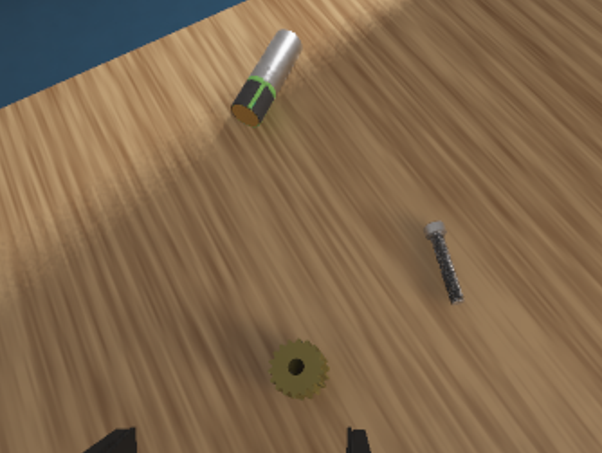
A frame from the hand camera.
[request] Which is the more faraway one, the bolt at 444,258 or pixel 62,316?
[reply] Pixel 62,316
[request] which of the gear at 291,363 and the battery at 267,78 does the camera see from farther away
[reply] The battery
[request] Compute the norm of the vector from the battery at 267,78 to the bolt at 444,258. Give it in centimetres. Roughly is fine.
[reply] 16cm
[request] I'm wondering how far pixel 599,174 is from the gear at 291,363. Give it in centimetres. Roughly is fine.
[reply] 21cm
